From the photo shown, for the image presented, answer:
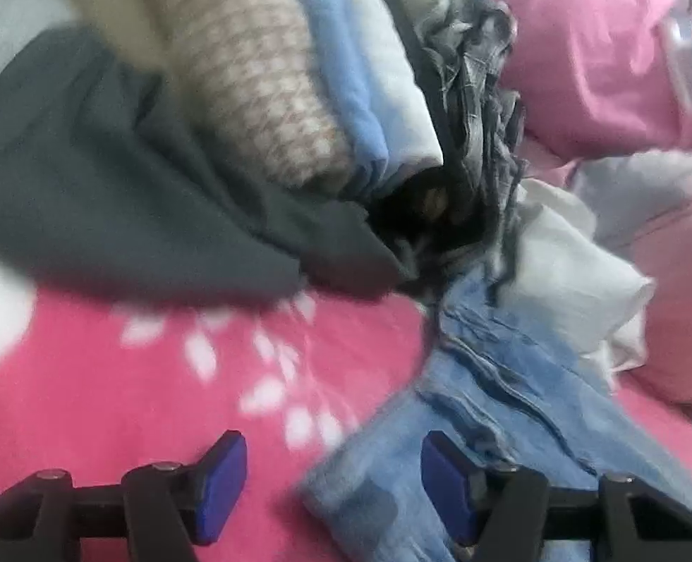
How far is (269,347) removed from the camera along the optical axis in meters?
0.223

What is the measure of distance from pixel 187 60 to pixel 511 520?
278 mm

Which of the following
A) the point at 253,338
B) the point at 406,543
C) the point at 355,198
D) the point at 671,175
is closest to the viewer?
the point at 406,543

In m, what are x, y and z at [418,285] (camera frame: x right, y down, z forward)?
(0.052, 0.003, 0.379)

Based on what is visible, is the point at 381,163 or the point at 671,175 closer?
the point at 381,163

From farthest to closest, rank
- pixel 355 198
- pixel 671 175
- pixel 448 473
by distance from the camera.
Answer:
pixel 671 175, pixel 355 198, pixel 448 473

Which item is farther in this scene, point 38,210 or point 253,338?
point 253,338

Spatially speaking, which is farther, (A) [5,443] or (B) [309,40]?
(B) [309,40]

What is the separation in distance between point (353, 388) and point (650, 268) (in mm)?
469

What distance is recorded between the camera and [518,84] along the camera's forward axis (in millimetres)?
543

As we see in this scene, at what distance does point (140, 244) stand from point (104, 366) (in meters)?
0.053

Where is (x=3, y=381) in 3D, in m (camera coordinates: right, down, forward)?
(-0.100, 0.027, 0.129)

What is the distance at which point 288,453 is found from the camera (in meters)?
0.178

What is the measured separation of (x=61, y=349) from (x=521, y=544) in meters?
0.145

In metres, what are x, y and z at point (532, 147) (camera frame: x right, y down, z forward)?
(0.211, -0.153, 0.562)

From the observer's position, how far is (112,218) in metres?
0.188

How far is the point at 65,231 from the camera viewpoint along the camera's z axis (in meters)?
0.168

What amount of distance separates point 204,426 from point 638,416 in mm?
525

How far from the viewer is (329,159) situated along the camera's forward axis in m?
0.274

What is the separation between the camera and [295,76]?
10.55 inches

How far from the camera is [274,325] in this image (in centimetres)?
24.1

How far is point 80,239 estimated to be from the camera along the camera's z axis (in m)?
0.171

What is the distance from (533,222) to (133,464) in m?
0.453
